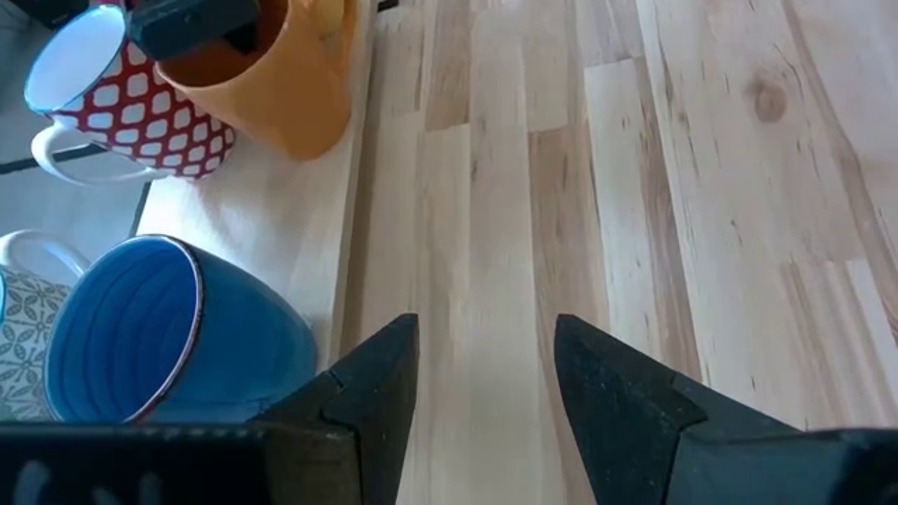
[request] Looking at the picture, would you say the blue mug seen at (x=206, y=335) is left or right of the cream patterned mug seen at (x=32, y=296)?
(a) left
(b) right
[reply] (b)
[request] what move in the camera's directions, left/right, up/down and forward/back, gets the cream patterned mug seen at (x=32, y=296) to where the red-patterned mug seen at (x=94, y=86) is?
(a) 0.1 in right, 4.8 in up, 1.4 in forward
(b) 0.1 in right, 4.8 in down, 1.4 in forward
[reply] (a)
[request] The blue mug seen at (x=206, y=335) is staying where it is; to get the red-patterned mug seen at (x=94, y=86) there, must it go farther from the camera or closer to it?
(a) closer
(b) farther
[reply] (a)
[request] Within the camera frame, is the red-patterned mug seen at (x=94, y=86) situated up or down from the blue mug seen at (x=206, y=335)?
(a) down
(b) up
[reply] (b)
